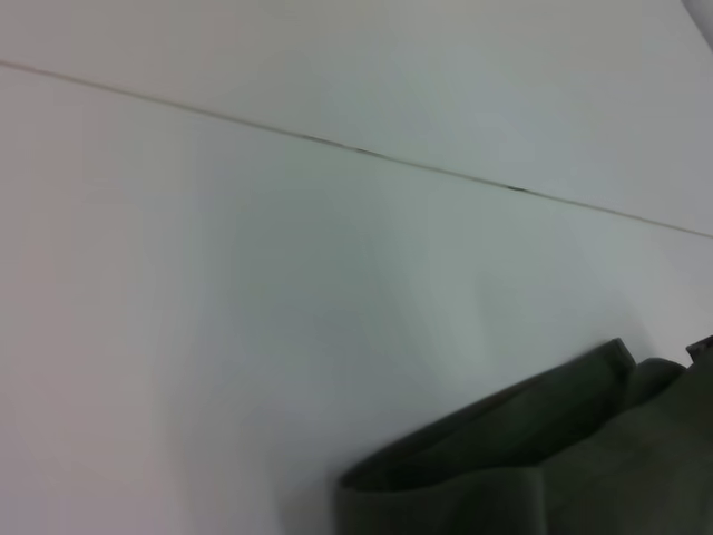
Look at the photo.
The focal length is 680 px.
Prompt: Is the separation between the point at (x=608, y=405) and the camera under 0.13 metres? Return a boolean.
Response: false

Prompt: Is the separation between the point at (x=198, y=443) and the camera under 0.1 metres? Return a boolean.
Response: false

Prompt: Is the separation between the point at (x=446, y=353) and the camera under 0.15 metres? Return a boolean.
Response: false

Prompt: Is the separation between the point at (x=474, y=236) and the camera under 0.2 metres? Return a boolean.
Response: false

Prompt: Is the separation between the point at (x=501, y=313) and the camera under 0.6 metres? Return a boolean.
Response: true

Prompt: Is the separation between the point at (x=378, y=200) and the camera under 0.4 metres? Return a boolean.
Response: true

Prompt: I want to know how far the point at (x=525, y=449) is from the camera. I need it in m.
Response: 0.282 metres

